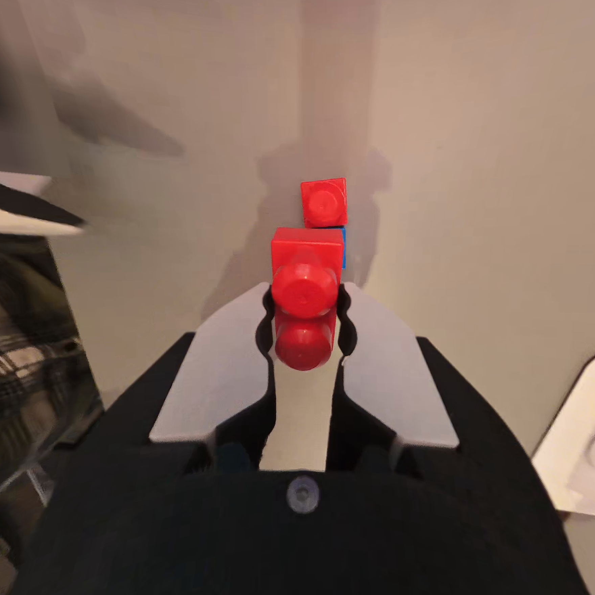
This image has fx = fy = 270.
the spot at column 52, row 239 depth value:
27.9 cm
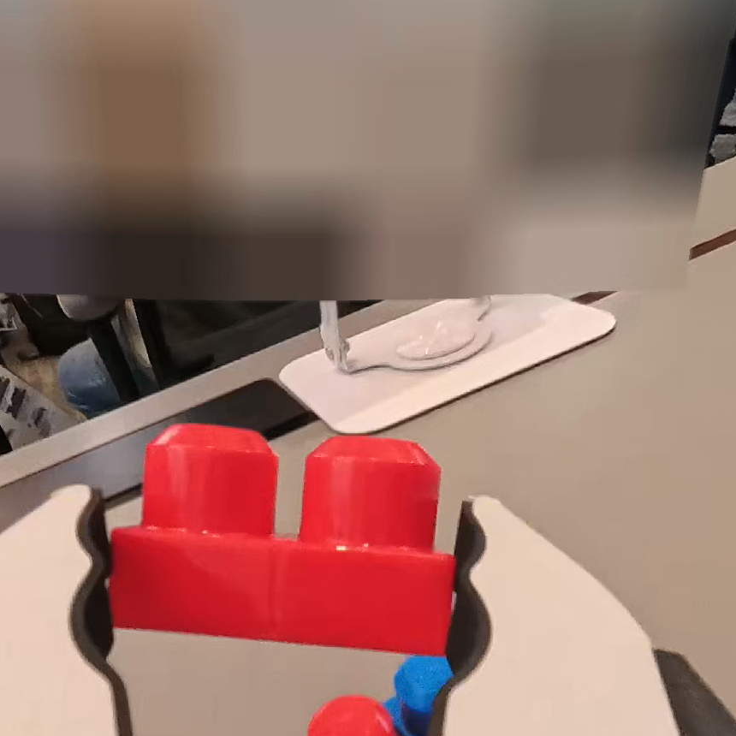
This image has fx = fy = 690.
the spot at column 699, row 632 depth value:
27.3 cm
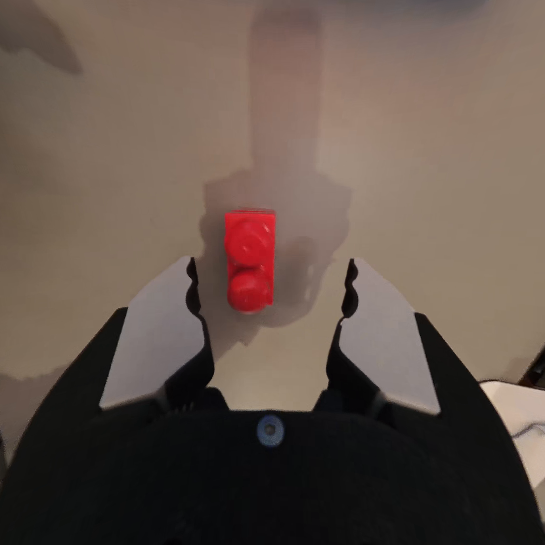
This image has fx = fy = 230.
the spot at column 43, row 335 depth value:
23.7 cm
